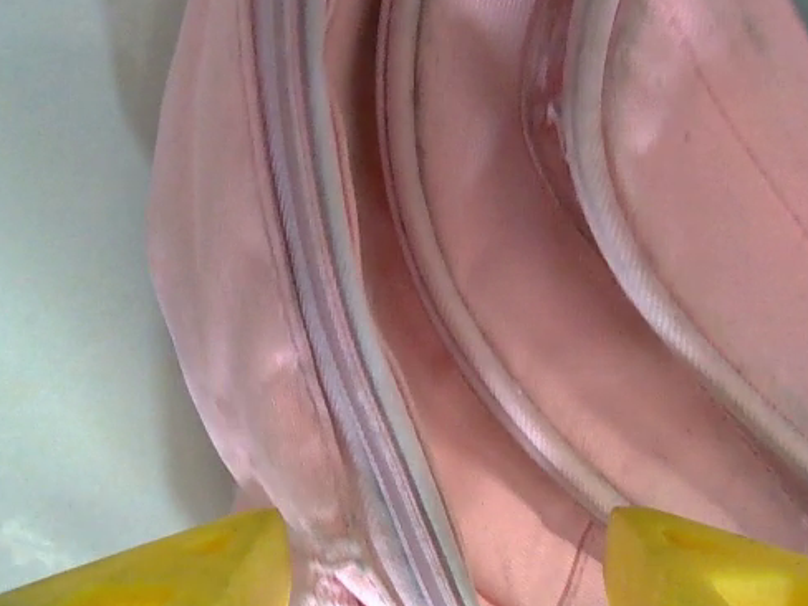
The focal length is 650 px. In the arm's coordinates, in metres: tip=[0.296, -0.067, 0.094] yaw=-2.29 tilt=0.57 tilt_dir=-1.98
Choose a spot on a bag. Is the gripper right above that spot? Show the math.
Bag: pixel (558, 209)
Spot straight below the gripper: (403, 496)
Gap right in the image ≈ 0.045 m
Gap up in the image ≈ 0.040 m
Image right, in the arm's axes = (cos(yaw), sin(yaw)) = (cos(-2.29), sin(-2.29)) = (-0.659, -0.752)
Image up, in the arm's axes = (-sin(yaw), cos(yaw)) = (0.752, -0.659)
Move = gap right × image right + gap up × image up = 0.045 × (-0.659, -0.752) + 0.040 × (0.752, -0.659) = (0.000, -0.060) m
Goal = tip + move = (0.296, -0.067) + (0.000, -0.060) = (0.296, -0.127) m
Length of the move = √(0.000² + (-0.060)²) = 0.060 m
Lined up (within 0.02 m)? 0.060 ≥ 0.02, so no
